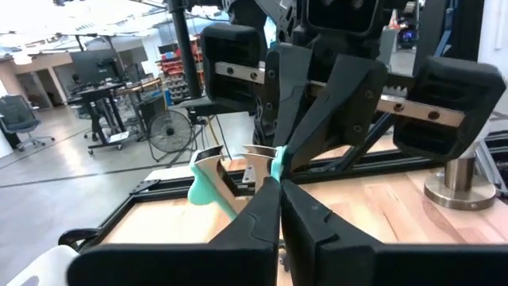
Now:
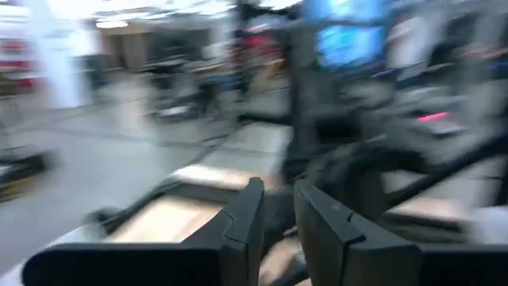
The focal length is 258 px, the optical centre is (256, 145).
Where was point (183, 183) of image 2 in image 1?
[155, 185]
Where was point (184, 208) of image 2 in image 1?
[165, 208]
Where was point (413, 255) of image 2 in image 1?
on the gripper
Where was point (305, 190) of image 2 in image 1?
on the gripper
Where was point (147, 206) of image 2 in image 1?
[122, 219]
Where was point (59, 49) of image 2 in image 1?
out of view
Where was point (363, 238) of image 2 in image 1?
on the gripper
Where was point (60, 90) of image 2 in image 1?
out of view
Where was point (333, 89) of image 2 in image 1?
moved
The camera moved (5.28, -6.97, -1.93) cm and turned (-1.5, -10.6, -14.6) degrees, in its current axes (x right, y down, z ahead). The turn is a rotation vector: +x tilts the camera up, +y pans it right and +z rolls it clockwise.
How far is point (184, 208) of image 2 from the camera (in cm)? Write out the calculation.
Same point in image 1: (165, 208)
Lens distortion: small
Corrected for the turn = (165, 208) rotated by (1.5, 10.6, 14.6) degrees = (205, 180)
Parallax in y = 180 - 208 = -28 px
Pixels from centre = 180 - 145 = 35 px
Depth = (focal length * move down - pixels from centre * move ahead) / parallax = (258 * (-6.97) - 35 * (-1.93)) / (-28) = (-1798.26 - (-67.55)) / (-28) = -1730.71 / (-28) = 61.8 cm
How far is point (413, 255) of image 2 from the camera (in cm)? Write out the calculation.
Same point in image 1: it moves with the camera, so can't triangulate
Estimated depth ~ 3.8 cm
